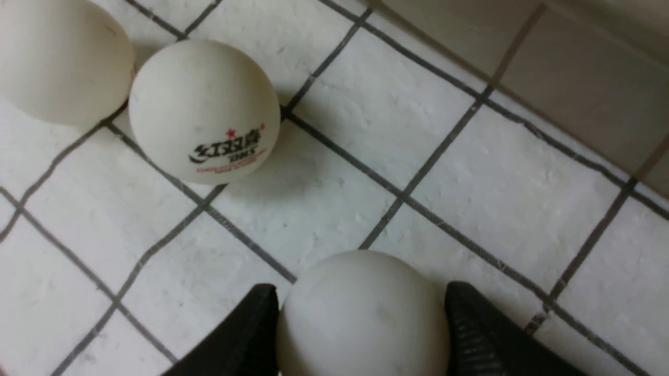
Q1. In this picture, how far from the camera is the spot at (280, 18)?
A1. About 6.5 inches from the camera.

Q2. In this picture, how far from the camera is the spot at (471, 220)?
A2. About 5.4 inches from the camera.

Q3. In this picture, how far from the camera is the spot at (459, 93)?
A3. About 5.9 inches from the camera.

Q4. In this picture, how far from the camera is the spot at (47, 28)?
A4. About 5.2 inches from the camera.

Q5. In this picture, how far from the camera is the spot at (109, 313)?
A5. About 5.8 inches from the camera.

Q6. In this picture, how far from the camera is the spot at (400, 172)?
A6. About 5.7 inches from the camera.

